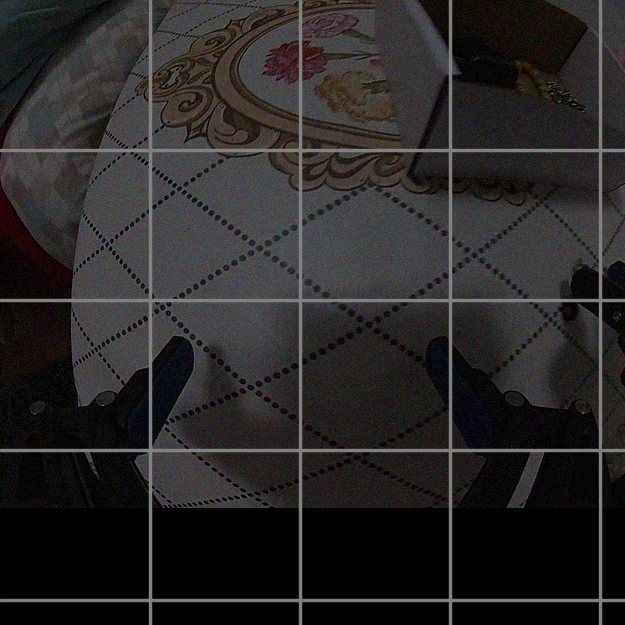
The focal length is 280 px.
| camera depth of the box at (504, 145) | 0.10 m |
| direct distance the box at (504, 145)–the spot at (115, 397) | 0.17 m |
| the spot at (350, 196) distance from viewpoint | 0.14 m |
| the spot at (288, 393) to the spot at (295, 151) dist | 0.12 m |
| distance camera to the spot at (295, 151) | 0.14 m |
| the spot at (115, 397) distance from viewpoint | 0.06 m |
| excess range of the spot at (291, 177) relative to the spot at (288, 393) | 0.02 m |
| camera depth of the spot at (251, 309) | 0.13 m |
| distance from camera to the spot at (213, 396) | 0.12 m |
